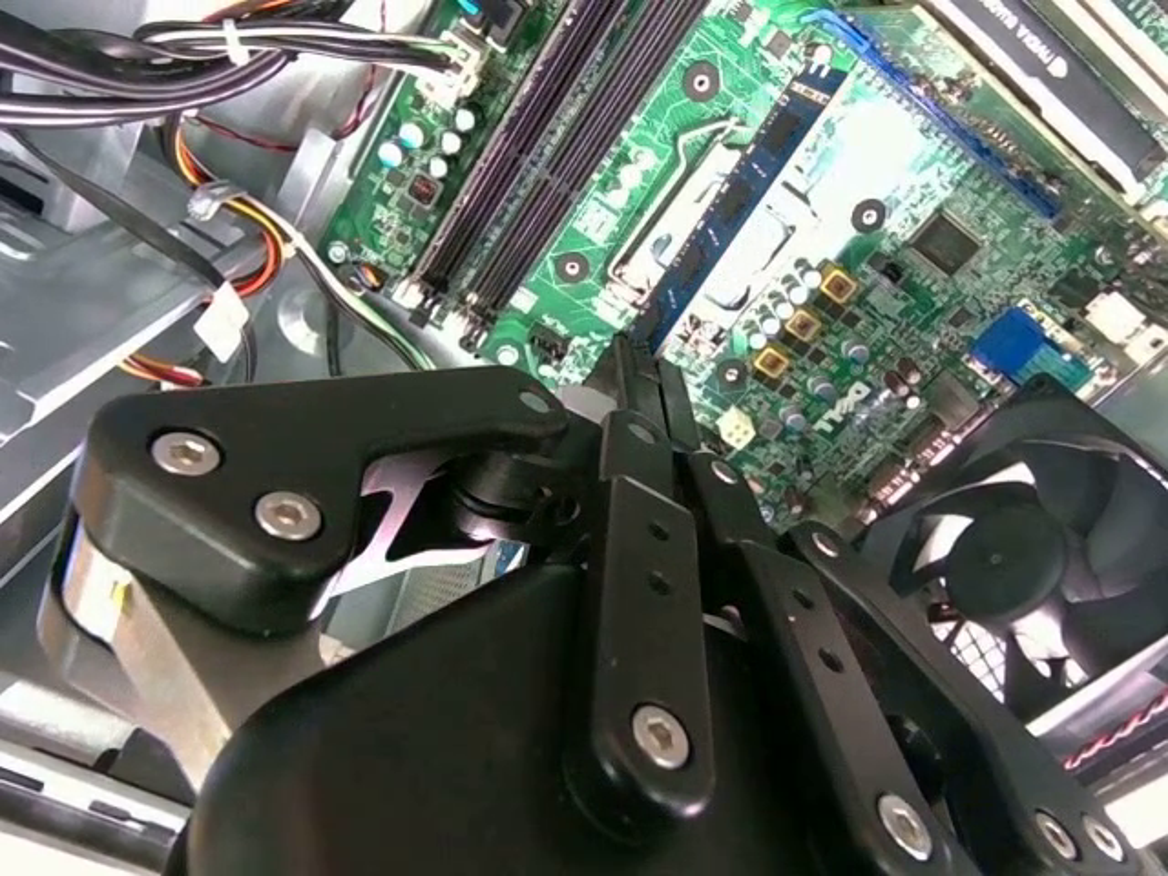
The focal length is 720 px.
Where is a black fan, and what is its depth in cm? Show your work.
Location: (1055, 561)
Edge pixels: (974, 621), (1145, 462)
Span in the image = √((1145 - 974)² + (621 - 462)²) = 233 px
Actual span ≈ 6.1 cm
Depth = focal length × actual span / span in the image = 720 × 6.1 / 233 = 18.8 cm
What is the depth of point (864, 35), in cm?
21.2
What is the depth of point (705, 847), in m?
0.064
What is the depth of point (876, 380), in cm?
28.6
